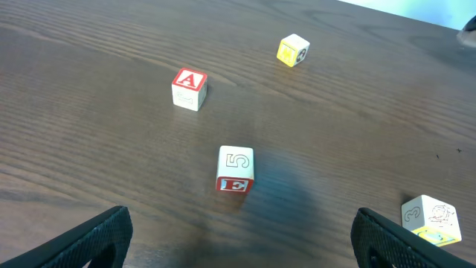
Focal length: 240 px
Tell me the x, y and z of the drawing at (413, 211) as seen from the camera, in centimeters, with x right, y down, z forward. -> (15.8, 7.0, 21.7)
